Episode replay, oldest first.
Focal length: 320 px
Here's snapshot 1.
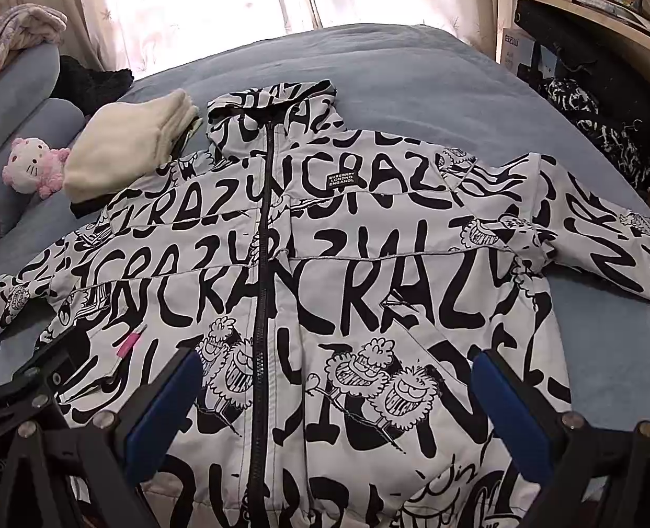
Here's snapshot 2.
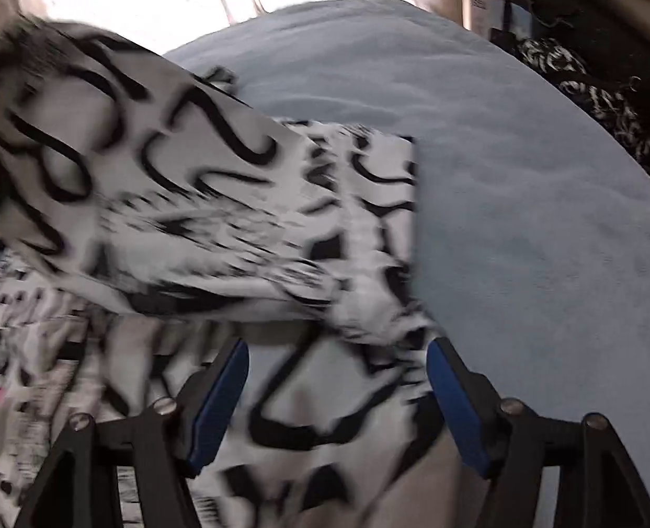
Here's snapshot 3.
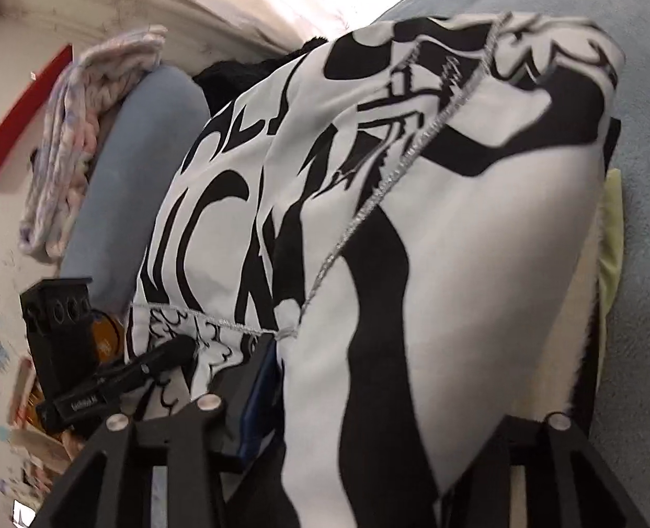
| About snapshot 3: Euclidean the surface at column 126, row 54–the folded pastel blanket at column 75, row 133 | 7.6 inches. |
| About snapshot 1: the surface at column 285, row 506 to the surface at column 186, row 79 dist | 45.8 inches. |
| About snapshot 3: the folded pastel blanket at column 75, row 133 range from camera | 18.2 inches. |
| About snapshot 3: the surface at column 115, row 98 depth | 19.9 inches. |
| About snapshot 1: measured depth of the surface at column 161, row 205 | 17.6 inches. |
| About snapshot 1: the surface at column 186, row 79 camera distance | 35.0 inches. |
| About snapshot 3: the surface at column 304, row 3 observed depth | 28.3 inches. |
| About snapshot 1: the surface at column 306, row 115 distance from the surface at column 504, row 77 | 22.0 inches. |
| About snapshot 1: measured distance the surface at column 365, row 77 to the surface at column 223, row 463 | 30.3 inches. |
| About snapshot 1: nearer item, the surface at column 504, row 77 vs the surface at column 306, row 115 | The surface at column 306, row 115. |
